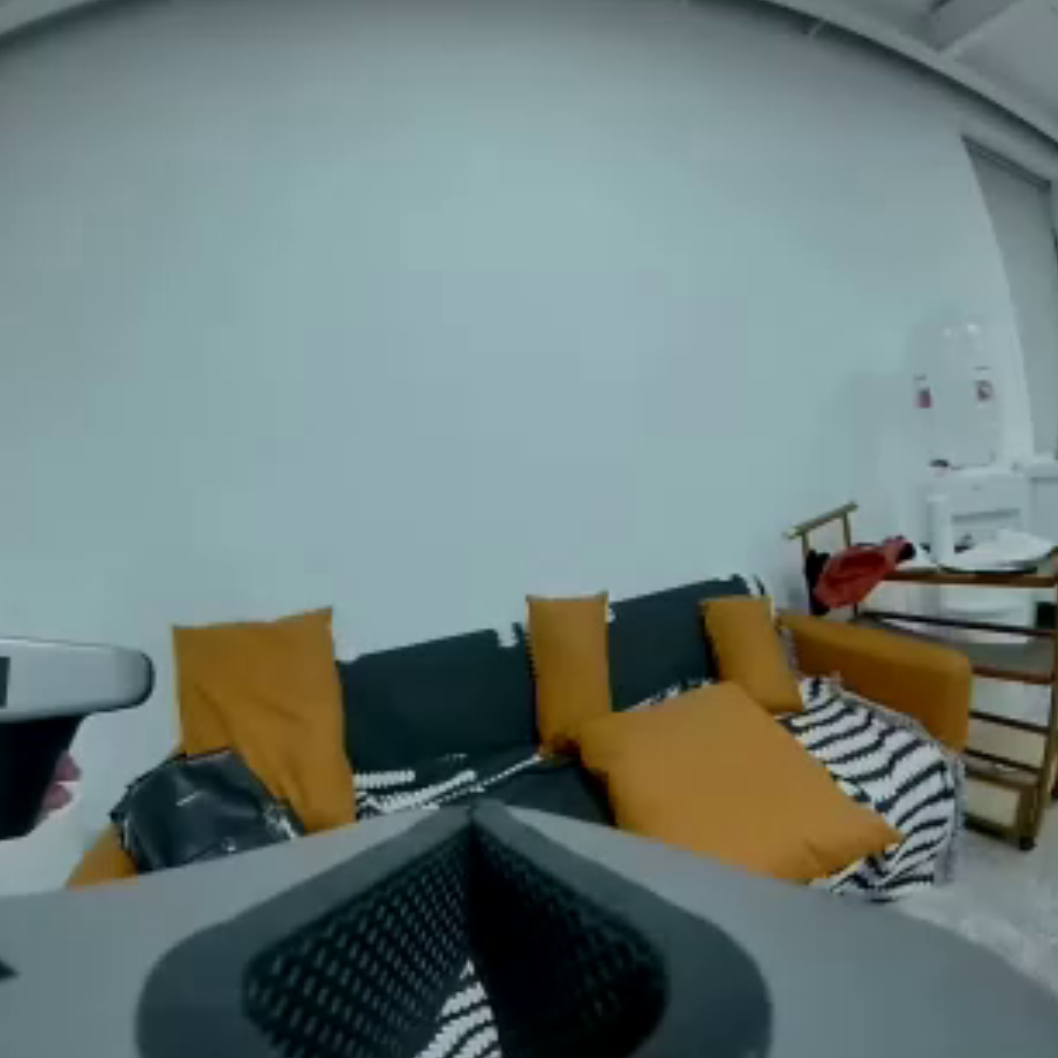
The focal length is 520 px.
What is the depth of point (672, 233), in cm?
132.2
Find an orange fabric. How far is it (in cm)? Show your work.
Position in the image: (565, 630)
Endpoints: (566, 601), (572, 746)
Apparent size = sqrt((572 - 566)^2 + (746 - 601)^2) = 145 px
Real size ≈ 32.7 cm
Depth = focal length * real size / apparent size = 520 * 32.7 / 145 = 117.3 cm
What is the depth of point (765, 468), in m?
1.408
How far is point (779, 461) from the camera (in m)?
1.415
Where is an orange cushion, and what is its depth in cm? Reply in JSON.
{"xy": [696, 769], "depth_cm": 81.0}
